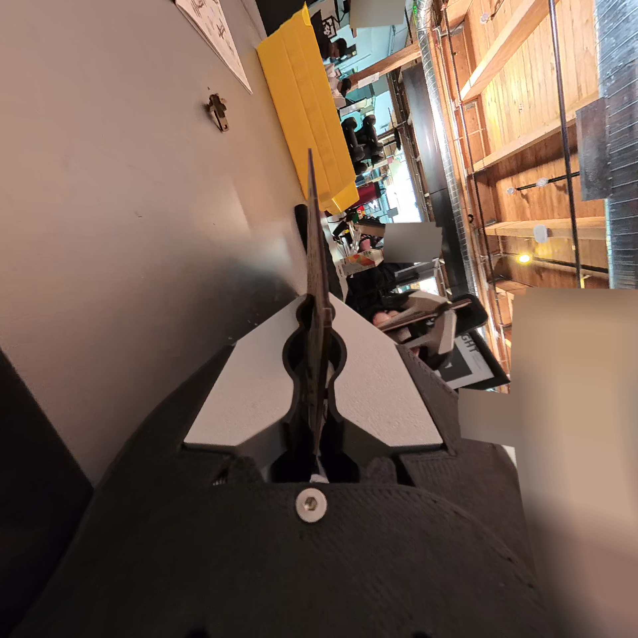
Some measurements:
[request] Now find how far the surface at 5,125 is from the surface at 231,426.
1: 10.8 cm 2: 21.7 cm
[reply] 1: 10.8 cm
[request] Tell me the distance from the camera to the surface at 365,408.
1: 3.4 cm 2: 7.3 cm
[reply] 2: 7.3 cm
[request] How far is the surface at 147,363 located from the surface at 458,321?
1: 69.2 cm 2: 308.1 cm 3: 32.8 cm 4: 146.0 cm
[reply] 3: 32.8 cm
